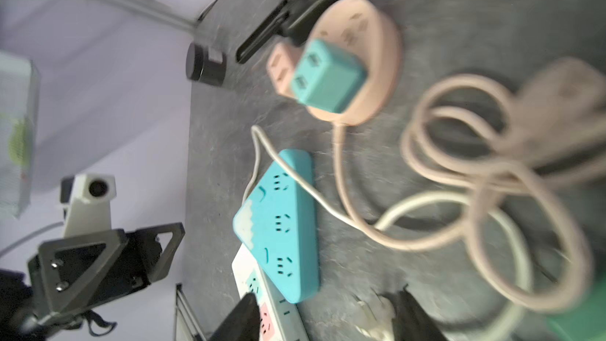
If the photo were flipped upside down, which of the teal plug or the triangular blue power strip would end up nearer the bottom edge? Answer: The teal plug.
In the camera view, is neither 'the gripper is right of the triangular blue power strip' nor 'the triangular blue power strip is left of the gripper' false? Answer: Yes.
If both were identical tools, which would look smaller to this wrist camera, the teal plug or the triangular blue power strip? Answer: The triangular blue power strip.
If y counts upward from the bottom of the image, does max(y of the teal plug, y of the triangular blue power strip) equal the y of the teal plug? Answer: Yes.
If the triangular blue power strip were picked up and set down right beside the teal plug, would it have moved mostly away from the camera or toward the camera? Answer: Toward the camera.
